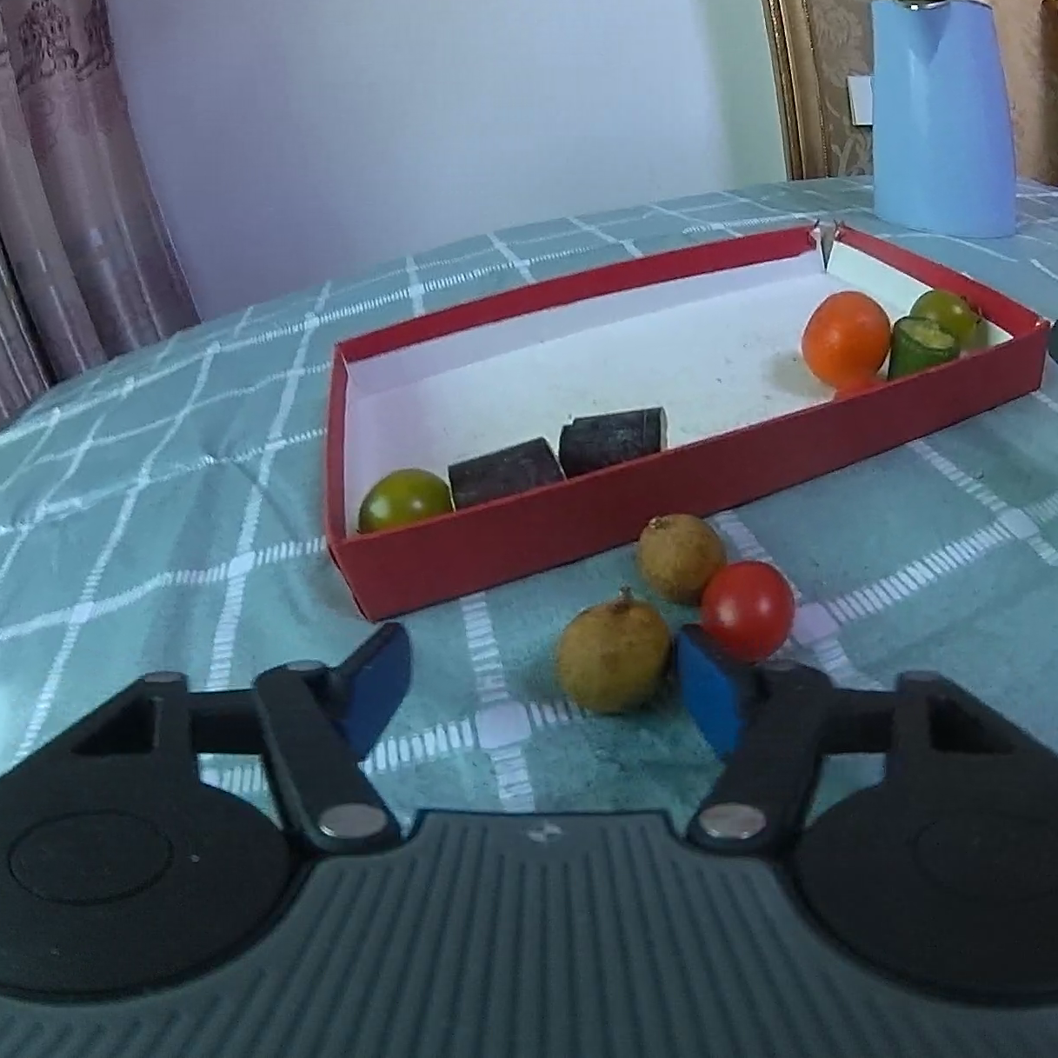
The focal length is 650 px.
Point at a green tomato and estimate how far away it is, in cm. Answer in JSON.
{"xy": [404, 501], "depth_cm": 19.5}
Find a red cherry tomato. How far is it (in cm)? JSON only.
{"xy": [746, 609], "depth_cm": 15.2}
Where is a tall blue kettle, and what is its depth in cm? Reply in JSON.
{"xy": [943, 109], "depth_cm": 40.3}
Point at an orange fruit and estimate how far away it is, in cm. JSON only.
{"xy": [847, 336], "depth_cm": 24.3}
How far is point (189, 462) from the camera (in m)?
0.32
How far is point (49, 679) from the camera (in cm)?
19.0
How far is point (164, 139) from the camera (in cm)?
99.3
